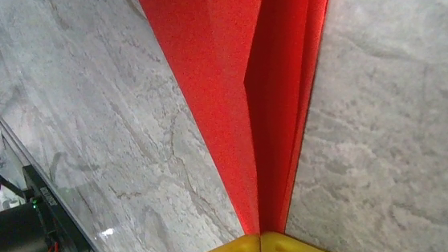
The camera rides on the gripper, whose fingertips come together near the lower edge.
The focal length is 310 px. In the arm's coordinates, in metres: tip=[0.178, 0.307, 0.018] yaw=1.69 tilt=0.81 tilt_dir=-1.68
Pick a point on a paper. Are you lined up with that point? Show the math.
Paper: at (225, 58)
Where the gripper would land if lowered straight down: (271, 243)
Gap right in the picture ≈ -0.014 m
Gap up in the picture ≈ 0.055 m
Picture right, in the arm's axes = (cos(yaw), sin(yaw)) = (cos(1.69), sin(1.69)) = (-0.119, 0.993)
Picture up, in the arm's axes = (-sin(yaw), cos(yaw)) = (-0.993, -0.119)
Move = gap right × picture right + gap up × picture up = -0.014 × (-0.119, 0.993) + 0.055 × (-0.993, -0.119) = (-0.053, -0.020) m
Goal = tip + move = (0.178, 0.307) + (-0.053, -0.020) = (0.125, 0.287) m
Distance to move = √((-0.053)² + (-0.020)²) = 0.057 m
Lined up (within 0.02 m)? 0.057 ≥ 0.02, so no
